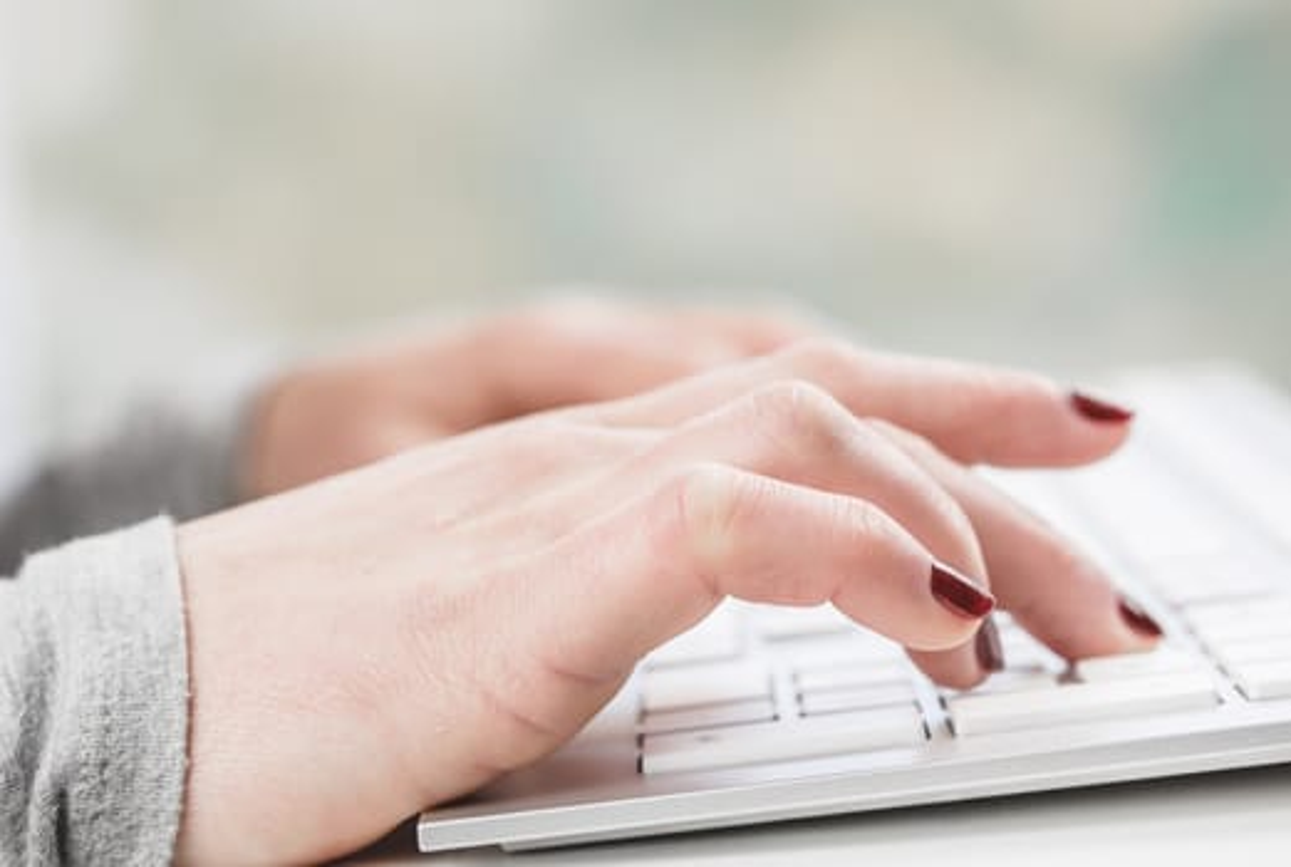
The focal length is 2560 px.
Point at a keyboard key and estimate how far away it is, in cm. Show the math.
Pixel: (784, 741)
Edge pixels: (643, 756), (923, 724)
Size in pixels = √((923 - 643)² + (756 - 724)²) = 282 px
Real size ≈ 3.3 cm
Depth = focal length × real size / size in pixels = 2560 × 3.3 / 282 = 30.0 cm
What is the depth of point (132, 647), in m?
0.304
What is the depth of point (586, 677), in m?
0.296
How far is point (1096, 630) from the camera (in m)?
0.317
